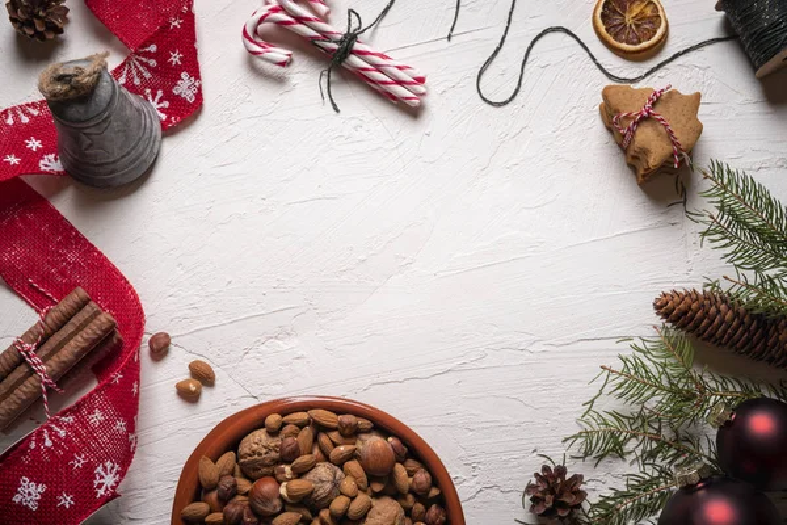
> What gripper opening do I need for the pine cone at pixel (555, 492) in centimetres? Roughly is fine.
Around 5 cm.
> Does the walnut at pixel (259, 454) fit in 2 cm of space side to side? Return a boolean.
False
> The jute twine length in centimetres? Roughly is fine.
Around 6 cm.
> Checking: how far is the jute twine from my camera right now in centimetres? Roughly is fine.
Around 98 cm.
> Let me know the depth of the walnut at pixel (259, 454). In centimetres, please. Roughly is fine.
Around 96 cm.
